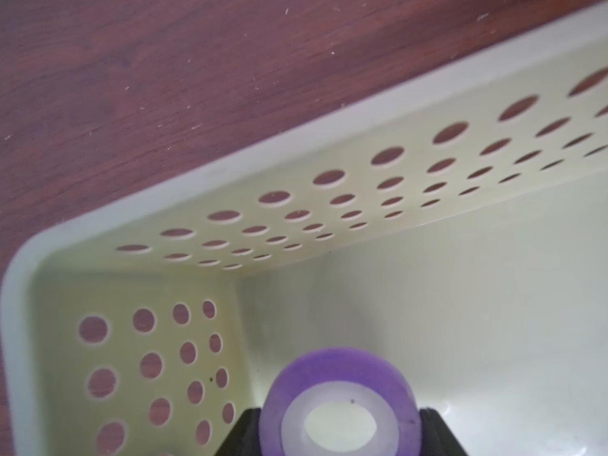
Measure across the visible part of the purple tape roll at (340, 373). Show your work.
Physical span ≈ 4.6 cm
Edge pixels: (260, 415), (419, 415)
Span in the image = 419 − 260 = 159 px
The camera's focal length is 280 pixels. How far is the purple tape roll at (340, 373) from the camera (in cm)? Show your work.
Depth = focal length × physical span ÷ span in the image = 280 × 4.6 ÷ 159 = 8.1 cm
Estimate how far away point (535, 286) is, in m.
0.122
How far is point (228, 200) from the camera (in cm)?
6.9
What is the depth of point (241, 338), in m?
0.137
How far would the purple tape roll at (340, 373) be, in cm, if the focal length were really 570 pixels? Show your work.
Depth = focal length × physical span ÷ span in the image = 570 × 4.6 ÷ 159 = 16.5 cm
